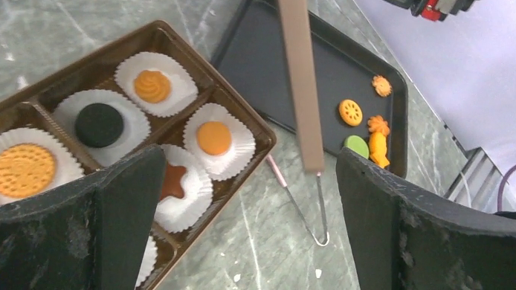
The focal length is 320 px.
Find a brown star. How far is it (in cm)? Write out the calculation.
Pixel: (174, 172)
Endpoints: (172, 195), (177, 166)
Span in pixels = √((177 − 172)² + (195 − 166)²) = 29 px
Physical span ≈ 3.1 cm
Depth = focal length × physical span ÷ span in pixels = 320 × 3.1 ÷ 29 = 34.2 cm
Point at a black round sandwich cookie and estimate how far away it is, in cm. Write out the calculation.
Pixel: (100, 119)
Endpoints: (98, 102), (98, 147)
Span in pixels = 147 − 102 = 45 px
Physical span ≈ 4.7 cm
Depth = focal length × physical span ÷ span in pixels = 320 × 4.7 ÷ 45 = 33.4 cm
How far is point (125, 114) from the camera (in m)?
0.352
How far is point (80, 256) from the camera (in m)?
0.081
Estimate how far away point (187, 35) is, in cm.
44.4
